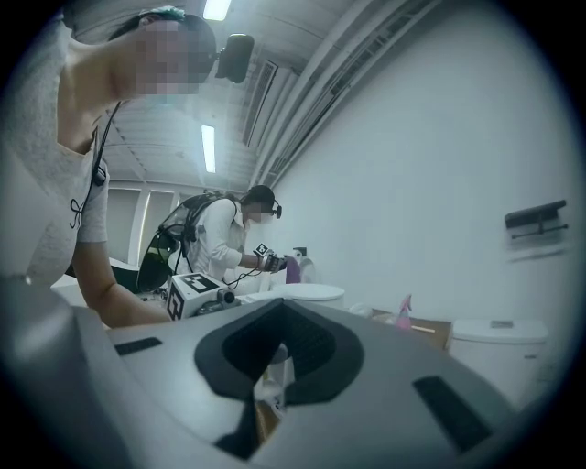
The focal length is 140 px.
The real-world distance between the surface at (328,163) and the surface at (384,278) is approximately 1.16 m.
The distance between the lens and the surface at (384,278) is 0.74 m.
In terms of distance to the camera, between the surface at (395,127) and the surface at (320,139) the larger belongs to the surface at (320,139).
